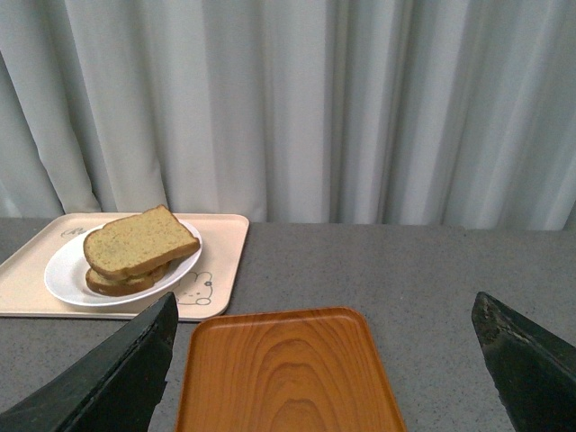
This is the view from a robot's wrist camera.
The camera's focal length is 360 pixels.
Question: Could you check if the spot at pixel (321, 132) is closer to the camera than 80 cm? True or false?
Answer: true

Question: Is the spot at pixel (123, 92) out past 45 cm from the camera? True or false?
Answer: true

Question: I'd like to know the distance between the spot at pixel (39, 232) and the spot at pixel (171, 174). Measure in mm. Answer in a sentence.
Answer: The direct distance between the spot at pixel (39, 232) and the spot at pixel (171, 174) works out to 272 mm.

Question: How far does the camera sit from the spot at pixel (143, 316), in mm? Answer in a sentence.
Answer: The camera sees the spot at pixel (143, 316) at a depth of 87 mm.

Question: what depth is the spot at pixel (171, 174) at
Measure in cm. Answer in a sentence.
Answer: From the viewpoint of this photo, the spot at pixel (171, 174) is 65.0 cm away.

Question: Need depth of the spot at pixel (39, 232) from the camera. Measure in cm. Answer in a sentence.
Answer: Seen from the camera, the spot at pixel (39, 232) lies at a depth of 65.9 cm.

